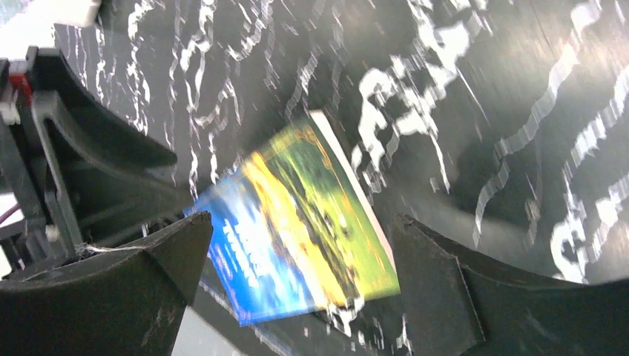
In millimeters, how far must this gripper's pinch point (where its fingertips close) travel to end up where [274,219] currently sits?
147

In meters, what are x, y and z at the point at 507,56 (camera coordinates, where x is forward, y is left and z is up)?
(0.175, -0.106, 0.069)

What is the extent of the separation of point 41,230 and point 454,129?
0.874 feet

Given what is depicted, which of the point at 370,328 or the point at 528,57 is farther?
the point at 370,328

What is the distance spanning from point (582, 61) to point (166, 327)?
218mm

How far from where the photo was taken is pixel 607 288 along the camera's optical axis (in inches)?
1.66

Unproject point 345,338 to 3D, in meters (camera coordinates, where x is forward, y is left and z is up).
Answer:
(0.287, -0.027, -0.141)

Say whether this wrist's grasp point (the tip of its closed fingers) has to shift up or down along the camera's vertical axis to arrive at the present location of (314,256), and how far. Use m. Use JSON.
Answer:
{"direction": "down", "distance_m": 0.047}

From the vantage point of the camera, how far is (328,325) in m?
0.30

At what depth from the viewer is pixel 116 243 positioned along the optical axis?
0.728 feet

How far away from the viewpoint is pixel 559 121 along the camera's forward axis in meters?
0.17

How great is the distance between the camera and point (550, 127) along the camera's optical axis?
0.561 feet

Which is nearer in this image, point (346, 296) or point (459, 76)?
point (459, 76)

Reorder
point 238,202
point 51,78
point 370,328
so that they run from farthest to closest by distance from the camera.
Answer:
point 238,202 → point 370,328 → point 51,78

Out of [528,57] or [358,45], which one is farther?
[358,45]

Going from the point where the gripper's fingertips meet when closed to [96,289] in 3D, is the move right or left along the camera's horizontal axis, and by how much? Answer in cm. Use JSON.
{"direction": "left", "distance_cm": 4.1}

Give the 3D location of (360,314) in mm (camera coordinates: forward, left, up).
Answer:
(270, -39, -113)

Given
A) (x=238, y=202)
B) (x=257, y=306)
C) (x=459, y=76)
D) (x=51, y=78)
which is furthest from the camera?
(x=257, y=306)

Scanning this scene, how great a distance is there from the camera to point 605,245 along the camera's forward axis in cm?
16.8

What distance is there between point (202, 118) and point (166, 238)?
0.838 feet

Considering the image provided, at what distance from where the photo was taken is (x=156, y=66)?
0.36 metres

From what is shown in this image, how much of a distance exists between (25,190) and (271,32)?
0.653 ft

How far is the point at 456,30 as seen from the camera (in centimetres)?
18.7

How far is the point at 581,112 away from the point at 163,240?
0.20m

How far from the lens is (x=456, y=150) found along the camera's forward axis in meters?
0.20

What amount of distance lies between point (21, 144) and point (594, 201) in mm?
309

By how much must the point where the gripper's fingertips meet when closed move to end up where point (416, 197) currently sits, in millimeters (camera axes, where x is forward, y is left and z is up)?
(72, -78, 6)
